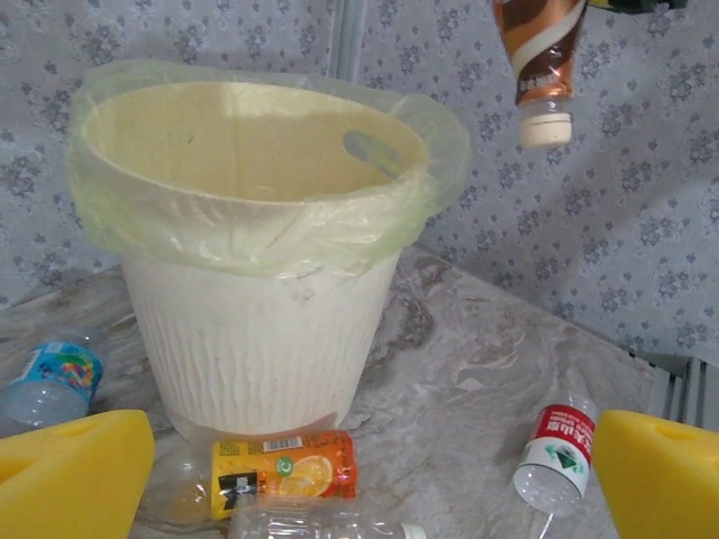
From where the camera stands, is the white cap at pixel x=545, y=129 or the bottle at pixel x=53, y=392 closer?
Closer: the white cap
